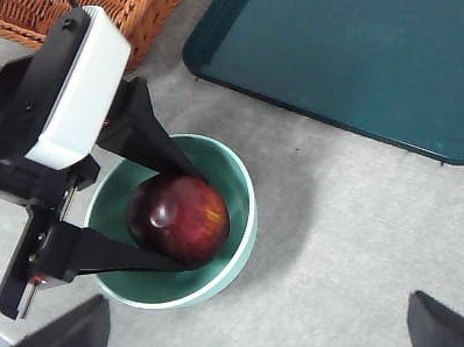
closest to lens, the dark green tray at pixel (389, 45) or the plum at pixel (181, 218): The plum
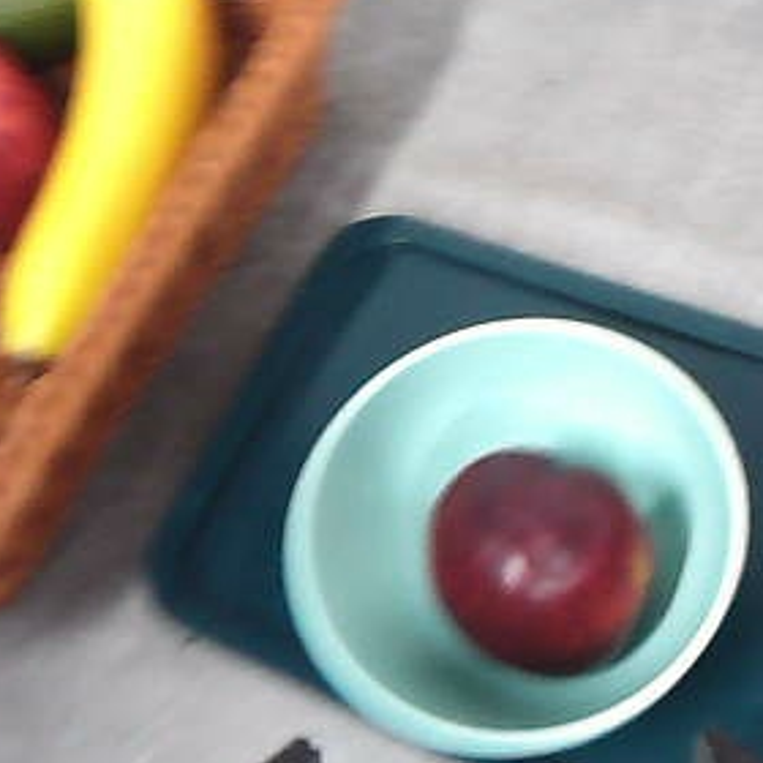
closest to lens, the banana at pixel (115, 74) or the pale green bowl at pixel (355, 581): The pale green bowl
